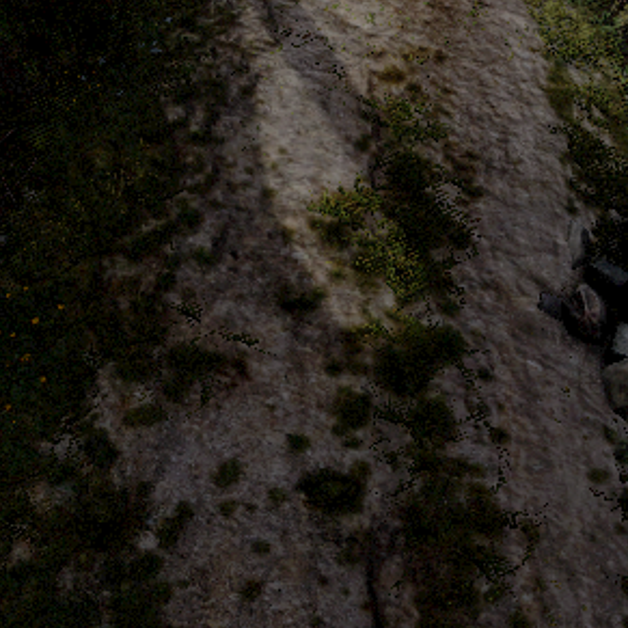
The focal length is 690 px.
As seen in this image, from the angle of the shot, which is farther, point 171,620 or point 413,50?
point 413,50

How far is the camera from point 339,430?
14.1 ft

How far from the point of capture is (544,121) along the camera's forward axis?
5708 mm

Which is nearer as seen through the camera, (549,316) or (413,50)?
(549,316)

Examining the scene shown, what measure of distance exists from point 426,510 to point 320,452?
0.68 m

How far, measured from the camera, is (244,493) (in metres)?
4.04

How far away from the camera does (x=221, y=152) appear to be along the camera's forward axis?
16.3 ft

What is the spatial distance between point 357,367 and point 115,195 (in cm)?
196

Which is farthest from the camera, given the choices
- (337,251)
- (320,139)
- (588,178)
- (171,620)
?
(588,178)

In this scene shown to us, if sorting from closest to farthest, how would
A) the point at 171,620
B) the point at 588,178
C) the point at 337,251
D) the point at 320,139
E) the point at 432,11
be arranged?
the point at 171,620, the point at 337,251, the point at 320,139, the point at 588,178, the point at 432,11

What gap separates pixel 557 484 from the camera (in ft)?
14.2

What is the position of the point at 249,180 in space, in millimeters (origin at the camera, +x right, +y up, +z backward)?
(-448, 969, -4924)

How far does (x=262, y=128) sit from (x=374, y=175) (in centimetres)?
92

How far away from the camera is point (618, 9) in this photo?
7.09 meters

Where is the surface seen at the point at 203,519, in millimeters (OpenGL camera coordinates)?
(-546, -1035, -3940)

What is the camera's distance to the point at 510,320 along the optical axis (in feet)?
15.7

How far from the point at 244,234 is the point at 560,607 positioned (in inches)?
115

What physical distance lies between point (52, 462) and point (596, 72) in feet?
18.8

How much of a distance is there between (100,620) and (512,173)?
4.02 m

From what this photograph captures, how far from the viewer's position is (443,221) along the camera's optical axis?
5090mm

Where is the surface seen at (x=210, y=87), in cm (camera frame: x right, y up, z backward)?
(-79, 176, -525)

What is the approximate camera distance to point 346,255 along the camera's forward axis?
4.83 meters

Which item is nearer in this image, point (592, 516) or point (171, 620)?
point (171, 620)
